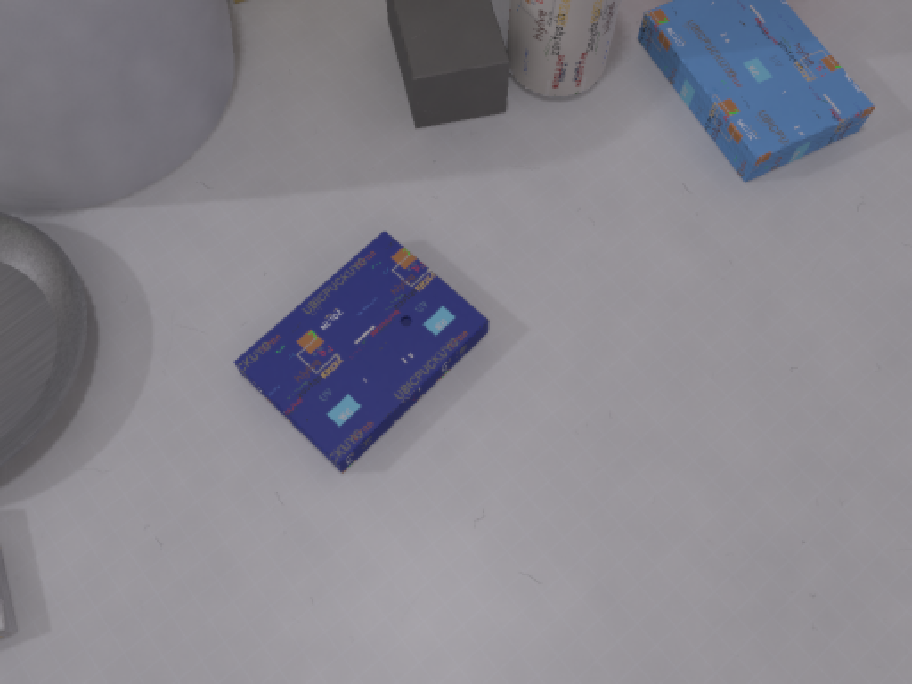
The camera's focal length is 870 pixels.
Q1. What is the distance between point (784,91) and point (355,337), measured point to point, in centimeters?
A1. about 24.7 centimetres

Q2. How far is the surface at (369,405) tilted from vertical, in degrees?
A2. about 90 deg

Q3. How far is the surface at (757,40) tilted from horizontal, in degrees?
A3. about 0 deg

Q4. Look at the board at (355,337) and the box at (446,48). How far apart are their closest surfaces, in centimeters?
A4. about 6.9 centimetres

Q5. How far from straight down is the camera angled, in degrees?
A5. about 23 deg

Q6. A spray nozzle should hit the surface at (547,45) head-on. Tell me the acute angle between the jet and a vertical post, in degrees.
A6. about 90 deg

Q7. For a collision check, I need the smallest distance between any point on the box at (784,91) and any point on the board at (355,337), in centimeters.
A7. about 15.4 centimetres

